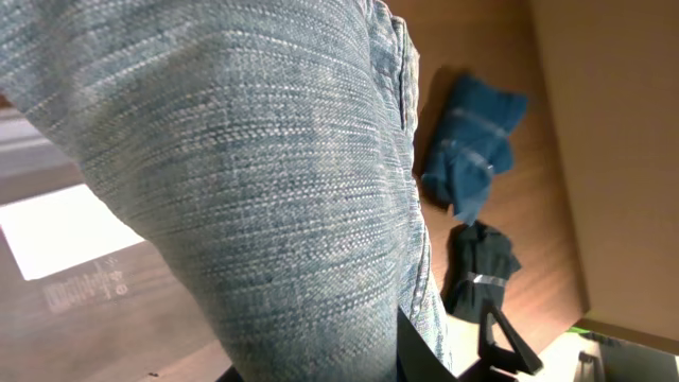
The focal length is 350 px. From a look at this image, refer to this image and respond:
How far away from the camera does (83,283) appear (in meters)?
0.327

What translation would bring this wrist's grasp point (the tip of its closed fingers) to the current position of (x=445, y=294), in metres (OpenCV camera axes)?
(0.172, 0.134, 0.467)

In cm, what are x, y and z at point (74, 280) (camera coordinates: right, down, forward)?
(-25.3, 8.4, 32.4)

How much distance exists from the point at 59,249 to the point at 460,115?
532 mm

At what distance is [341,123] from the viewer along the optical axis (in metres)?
0.075

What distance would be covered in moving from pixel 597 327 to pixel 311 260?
0.946 meters

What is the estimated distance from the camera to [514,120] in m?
0.554

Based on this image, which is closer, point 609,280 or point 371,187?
point 371,187

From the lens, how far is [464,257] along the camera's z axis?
557 mm

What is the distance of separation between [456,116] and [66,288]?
0.535 metres

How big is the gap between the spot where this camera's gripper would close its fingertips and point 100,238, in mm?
337

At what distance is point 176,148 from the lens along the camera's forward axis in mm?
67

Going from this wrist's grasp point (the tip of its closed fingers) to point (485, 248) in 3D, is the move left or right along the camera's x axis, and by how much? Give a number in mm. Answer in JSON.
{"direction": "right", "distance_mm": 241}

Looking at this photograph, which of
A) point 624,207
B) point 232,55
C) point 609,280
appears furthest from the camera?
point 609,280

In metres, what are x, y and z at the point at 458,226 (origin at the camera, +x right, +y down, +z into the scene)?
(0.200, 0.058, 0.583)

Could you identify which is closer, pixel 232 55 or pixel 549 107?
pixel 232 55

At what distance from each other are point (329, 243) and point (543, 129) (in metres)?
0.794

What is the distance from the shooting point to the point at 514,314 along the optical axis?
2.116 feet

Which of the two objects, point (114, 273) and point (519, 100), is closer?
point (114, 273)

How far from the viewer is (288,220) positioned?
65 mm

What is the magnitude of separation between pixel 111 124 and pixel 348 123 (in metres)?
0.051

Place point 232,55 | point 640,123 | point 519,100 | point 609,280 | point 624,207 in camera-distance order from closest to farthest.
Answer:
1. point 232,55
2. point 519,100
3. point 640,123
4. point 624,207
5. point 609,280

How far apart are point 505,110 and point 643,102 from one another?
11.14 inches

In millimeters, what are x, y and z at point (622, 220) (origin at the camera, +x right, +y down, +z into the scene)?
(565, 56, 683)

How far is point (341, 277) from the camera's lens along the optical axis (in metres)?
0.066

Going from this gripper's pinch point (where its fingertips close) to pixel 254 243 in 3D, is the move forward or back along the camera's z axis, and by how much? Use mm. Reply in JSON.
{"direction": "back", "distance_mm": 31}

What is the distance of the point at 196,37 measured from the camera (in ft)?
0.221
